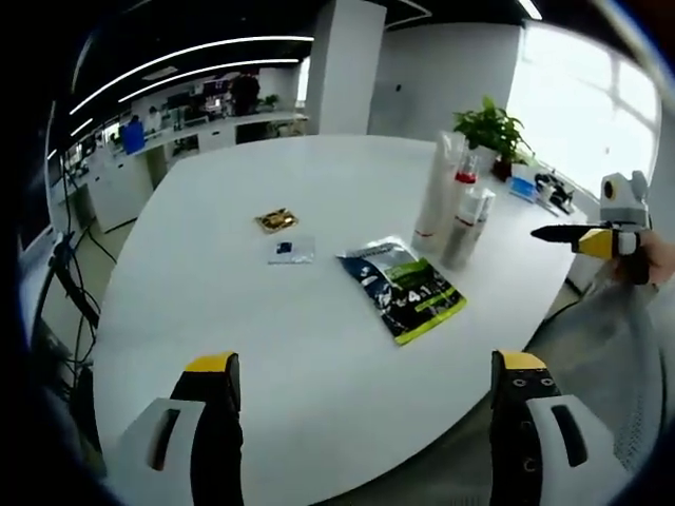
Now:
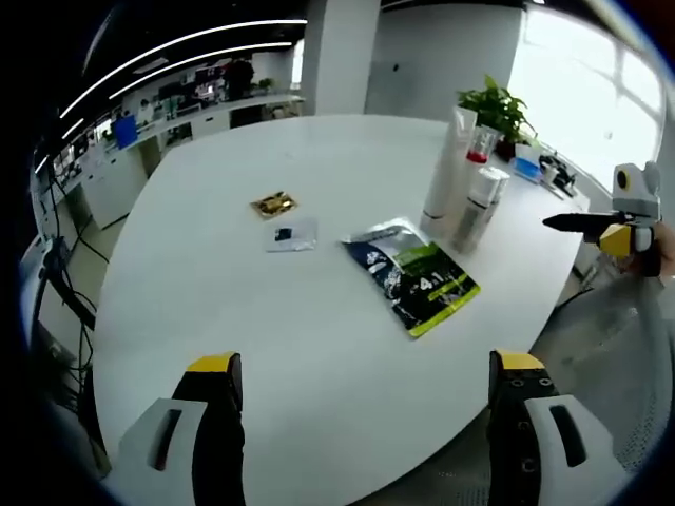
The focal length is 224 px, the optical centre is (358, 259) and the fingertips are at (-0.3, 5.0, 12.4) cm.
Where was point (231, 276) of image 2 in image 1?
[234, 284]
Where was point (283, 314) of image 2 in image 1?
[280, 320]
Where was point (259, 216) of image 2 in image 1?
[263, 230]
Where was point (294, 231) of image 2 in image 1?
[293, 245]
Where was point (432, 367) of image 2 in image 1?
[418, 372]
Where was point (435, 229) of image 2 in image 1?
[425, 246]
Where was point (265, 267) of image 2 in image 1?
[265, 278]
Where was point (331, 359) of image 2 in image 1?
[323, 362]
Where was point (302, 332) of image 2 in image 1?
[297, 337]
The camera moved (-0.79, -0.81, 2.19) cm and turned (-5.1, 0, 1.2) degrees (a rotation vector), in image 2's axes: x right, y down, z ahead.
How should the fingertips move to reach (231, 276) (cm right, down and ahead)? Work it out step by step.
Match in image 1: (234, 284)
Lens distortion: too large to triangulate
Depth ≈ 22.9 cm
Right of the camera ≈ -14.8 cm
Down from the camera ≈ 2.0 cm
Offset = (right, down, depth) - fingertips = (-14.8, 2.0, 22.9) - (-0.3, 5.0, 12.4) = (-14.5, -3.0, 10.5) cm
Between the fingers? no
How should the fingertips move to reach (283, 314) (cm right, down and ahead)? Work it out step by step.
Match in image 1: (280, 320)
Lens distortion: small
Corrected for the turn = (280, 320) rotated by (5.1, 0, -1.2) degrees = (283, 301)
Disparity in y = 301 - 314 = -13 px
Pixels from centre = 301 - 259 = 42 px
Depth = (focal length · move down - pixels from centre · move ahead) / disparity = (224 · (-0.81) - 42 · 2.19) / (-13) = (-181.44 - 91.98) / (-13) = -273.42 / (-13) = 21.0 cm
Right of the camera ≈ -7.6 cm
Down from the camera ≈ 5.5 cm
Offset = (right, down, depth) - fingertips = (-7.6, 5.5, 21.0) - (-0.3, 5.0, 12.4) = (-7.3, 0.5, 8.6) cm
Between the fingers? no
